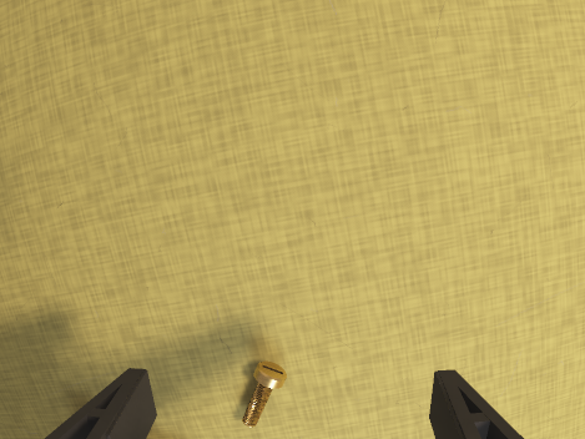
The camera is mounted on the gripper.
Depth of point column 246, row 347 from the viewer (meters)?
0.225
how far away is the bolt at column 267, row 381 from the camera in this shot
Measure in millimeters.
212
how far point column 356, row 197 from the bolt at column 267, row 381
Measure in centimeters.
9.3
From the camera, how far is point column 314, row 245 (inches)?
8.4
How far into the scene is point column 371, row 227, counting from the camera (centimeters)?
21.0
